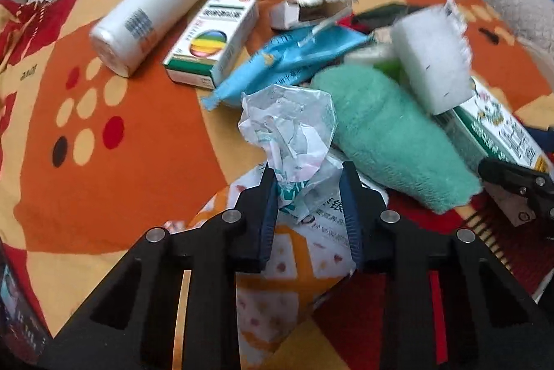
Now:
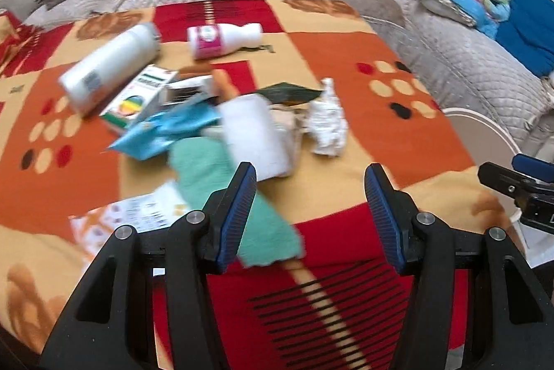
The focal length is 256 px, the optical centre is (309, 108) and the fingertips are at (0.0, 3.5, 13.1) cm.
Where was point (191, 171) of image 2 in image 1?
[356, 109]
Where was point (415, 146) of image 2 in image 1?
[511, 71]
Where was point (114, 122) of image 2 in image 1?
[187, 69]
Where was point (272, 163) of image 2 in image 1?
[466, 86]
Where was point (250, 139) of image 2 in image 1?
[445, 59]
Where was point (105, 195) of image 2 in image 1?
[202, 174]
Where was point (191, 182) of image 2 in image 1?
[360, 123]
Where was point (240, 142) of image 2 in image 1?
[436, 63]
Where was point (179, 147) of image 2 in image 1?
[327, 80]
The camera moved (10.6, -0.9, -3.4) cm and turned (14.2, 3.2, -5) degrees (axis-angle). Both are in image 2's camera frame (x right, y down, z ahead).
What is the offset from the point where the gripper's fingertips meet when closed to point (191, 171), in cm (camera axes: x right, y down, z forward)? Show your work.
In image 1: (356, 109)
Lens distortion: too large to triangulate
Depth by eye ≈ 17.2 cm
Right of the camera ≈ -8.8 cm
Down from the camera ≈ 4.7 cm
Offset = (right, down, depth) - fingertips = (-8.8, 4.7, 17.2) - (0.0, 3.5, 13.1) = (-8.8, 1.2, 4.1) cm
Is that point where the fingertips would close? no
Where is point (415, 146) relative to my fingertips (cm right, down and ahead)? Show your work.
In image 1: (511, 71)
Lens distortion: too large to triangulate
Depth by eye ≈ 28.6 cm
Right of the camera ≈ 12.7 cm
Down from the camera ≈ 4.6 cm
Offset = (right, down, depth) - fingertips = (12.7, 4.6, 28.6) - (0.0, 3.5, 13.1) = (12.7, 1.1, 15.5) cm
Is that point where the fingertips would close? no
